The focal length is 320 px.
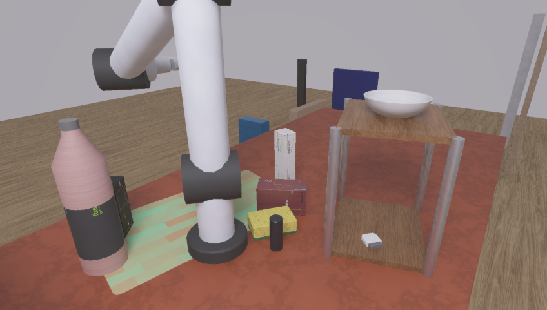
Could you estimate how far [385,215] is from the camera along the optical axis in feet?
2.652

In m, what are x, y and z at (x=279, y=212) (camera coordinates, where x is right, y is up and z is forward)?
(0.015, -0.139, 0.781)

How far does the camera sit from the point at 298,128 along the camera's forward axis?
1.493m

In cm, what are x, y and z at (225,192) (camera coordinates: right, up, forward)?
(-9.4, -7.2, 62.6)

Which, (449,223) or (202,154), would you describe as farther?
(449,223)

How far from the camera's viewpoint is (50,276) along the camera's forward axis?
64.2cm

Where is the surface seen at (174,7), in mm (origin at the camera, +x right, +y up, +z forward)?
(-152, 226, 492)

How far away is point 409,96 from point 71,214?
0.708 m

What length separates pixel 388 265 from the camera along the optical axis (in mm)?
657

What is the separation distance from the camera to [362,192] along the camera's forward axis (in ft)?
3.092

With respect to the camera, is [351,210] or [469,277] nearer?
[469,277]

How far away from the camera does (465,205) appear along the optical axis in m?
0.869

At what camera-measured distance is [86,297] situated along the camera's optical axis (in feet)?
1.945

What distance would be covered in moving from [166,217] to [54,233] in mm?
258

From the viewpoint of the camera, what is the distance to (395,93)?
70.0cm

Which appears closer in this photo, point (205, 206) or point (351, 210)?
point (205, 206)

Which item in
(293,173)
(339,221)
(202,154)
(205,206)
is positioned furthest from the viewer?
(293,173)

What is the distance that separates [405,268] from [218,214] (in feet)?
1.292

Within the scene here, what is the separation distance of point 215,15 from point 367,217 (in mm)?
579

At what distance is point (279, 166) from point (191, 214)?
0.883 feet

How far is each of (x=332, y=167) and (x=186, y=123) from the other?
0.281 metres

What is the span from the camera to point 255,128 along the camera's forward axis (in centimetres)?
216.2

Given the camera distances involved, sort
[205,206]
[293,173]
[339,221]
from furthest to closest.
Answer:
1. [293,173]
2. [339,221]
3. [205,206]
